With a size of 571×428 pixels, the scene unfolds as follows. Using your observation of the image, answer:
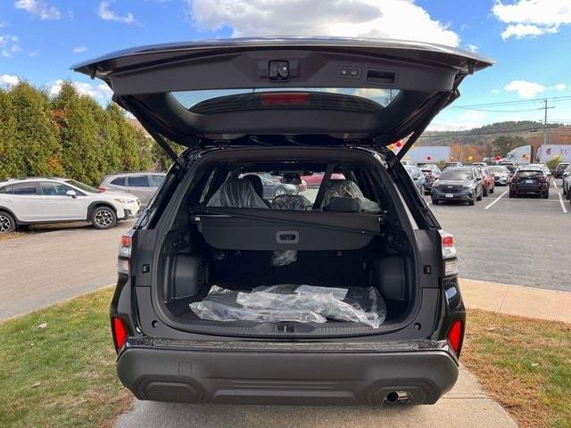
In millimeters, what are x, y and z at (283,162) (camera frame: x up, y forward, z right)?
(409, 3676, -18)

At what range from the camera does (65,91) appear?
1603cm

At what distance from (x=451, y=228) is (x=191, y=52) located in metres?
10.8

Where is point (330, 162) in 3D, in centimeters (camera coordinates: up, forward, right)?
(38, 341, 33)

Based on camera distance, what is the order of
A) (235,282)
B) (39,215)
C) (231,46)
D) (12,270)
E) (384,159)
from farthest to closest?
(39,215)
(12,270)
(235,282)
(384,159)
(231,46)

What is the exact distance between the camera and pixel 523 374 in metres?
3.44

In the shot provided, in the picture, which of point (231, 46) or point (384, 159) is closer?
point (231, 46)

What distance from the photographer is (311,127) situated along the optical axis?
2.79 m

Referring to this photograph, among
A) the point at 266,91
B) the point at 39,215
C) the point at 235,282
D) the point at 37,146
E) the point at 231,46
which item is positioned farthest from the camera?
the point at 37,146

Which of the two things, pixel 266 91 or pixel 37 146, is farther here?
pixel 37 146

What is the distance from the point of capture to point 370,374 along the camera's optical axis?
7.07 ft

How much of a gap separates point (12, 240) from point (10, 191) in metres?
1.58

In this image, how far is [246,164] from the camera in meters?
3.72

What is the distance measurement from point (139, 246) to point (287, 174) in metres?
2.19

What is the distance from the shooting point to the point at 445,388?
7.28 ft

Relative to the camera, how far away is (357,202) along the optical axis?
3.46 m

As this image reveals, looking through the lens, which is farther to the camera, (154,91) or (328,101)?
(328,101)

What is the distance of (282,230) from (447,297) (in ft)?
4.28

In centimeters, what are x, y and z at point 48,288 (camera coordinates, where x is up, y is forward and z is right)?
(-101, 623, -320)

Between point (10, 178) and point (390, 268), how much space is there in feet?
42.0

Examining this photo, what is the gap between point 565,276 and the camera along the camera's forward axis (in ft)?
22.0

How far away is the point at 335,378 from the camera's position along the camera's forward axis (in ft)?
7.09

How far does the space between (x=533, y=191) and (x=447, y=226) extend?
12074 millimetres
